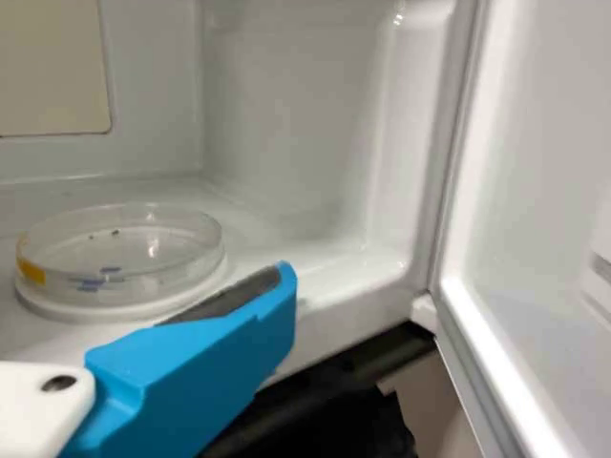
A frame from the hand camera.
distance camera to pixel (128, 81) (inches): 13.8
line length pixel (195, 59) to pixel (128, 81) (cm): 5.8
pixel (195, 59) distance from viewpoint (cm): 36.7
